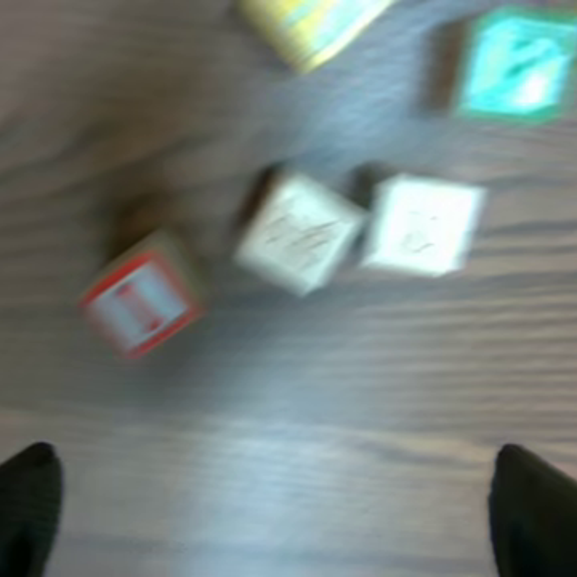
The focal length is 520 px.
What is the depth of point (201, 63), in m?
0.18
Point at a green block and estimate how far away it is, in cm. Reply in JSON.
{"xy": [524, 50], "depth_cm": 15.2}
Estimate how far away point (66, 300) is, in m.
0.21
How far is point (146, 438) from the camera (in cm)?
23.4
